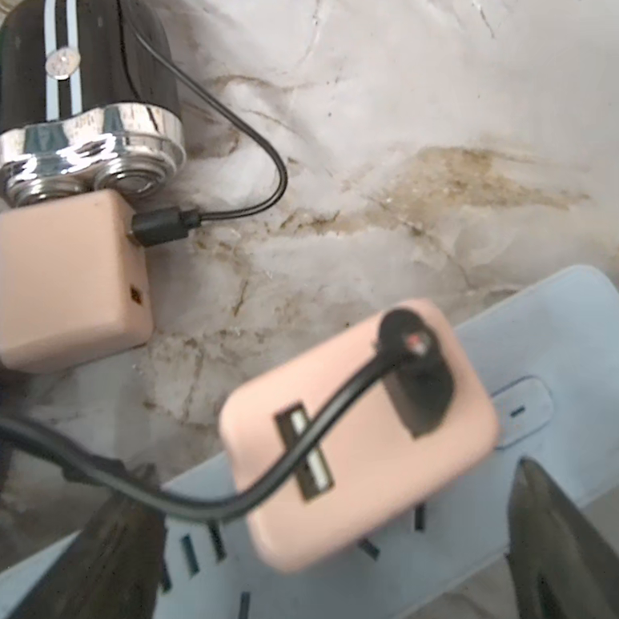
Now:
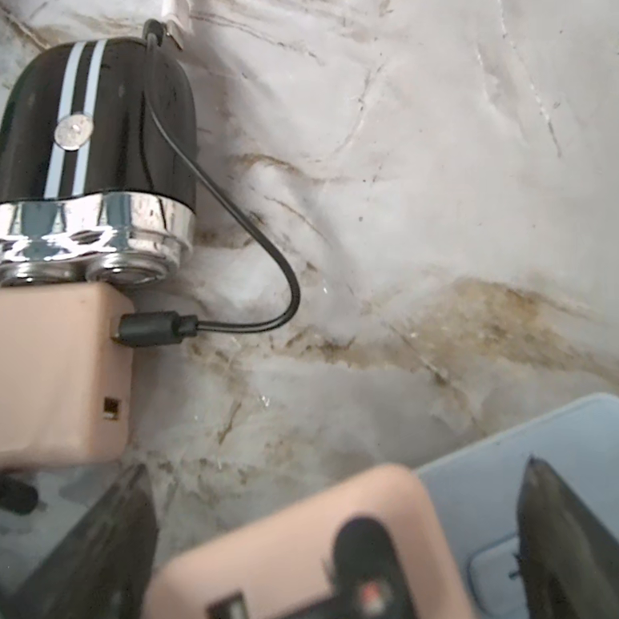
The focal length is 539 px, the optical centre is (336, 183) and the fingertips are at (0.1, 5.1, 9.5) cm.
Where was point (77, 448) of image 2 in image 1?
[114, 323]
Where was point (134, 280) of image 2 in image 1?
[137, 188]
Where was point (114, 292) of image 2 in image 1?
[122, 199]
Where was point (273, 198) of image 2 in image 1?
[249, 109]
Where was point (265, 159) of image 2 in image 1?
[236, 78]
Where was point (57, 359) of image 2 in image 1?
[82, 255]
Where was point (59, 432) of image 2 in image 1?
[96, 312]
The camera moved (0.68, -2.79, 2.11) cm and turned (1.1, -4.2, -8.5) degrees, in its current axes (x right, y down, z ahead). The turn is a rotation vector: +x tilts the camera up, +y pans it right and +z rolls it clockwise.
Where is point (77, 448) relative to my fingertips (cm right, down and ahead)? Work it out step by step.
Same point in image 1: (114, 323)
Lens distortion: small
Without the rotation = (114, 323) rotated by (-1.1, 4.2, 8.5) degrees = (140, 299)
Shift in y = 299 - 448 = -149 px
Pixels from centre = 299 - 183 = 116 px
Depth = (focal length * move down - pixels from centre * move ahead) / shift = (539 * (-2.79) - 116 * 2.11) / (-149) = (-1503.81 - 244.76) / (-149) = -1748.57 / (-149) = 11.7 cm
Right of the camera ~ -5.6 cm
Down from the camera ~ 5.4 cm
Offset = (right, down, depth) - fingertips = (-5.6, 5.4, 11.7) - (0.1, 5.1, 9.5) = (-5.7, 0.3, 2.2) cm
Between the fingers? no
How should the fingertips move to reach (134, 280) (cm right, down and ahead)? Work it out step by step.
Same point in image 1: (137, 188)
Lens distortion: small
Without the rotation = (137, 188) rotated by (-1.1, 4.2, 8.5) degrees = (181, 172)
Shift in y = 172 - 280 = -108 px
Pixels from centre = 172 - 183 = -11 px
Depth = (focal length * move down - pixels from centre * move ahead) / shift = (539 * (-2.79) - (-11) * 2.11) / (-108) = (-1503.81 - (-23.21)) / (-108) = -1480.6 / (-108) = 13.7 cm
Right of the camera ~ -5.2 cm
Down from the camera ~ 2.3 cm
Offset = (right, down, depth) - fingertips = (-5.2, 2.3, 13.7) - (0.1, 5.1, 9.5) = (-5.3, -2.8, 4.2) cm
Between the fingers? no
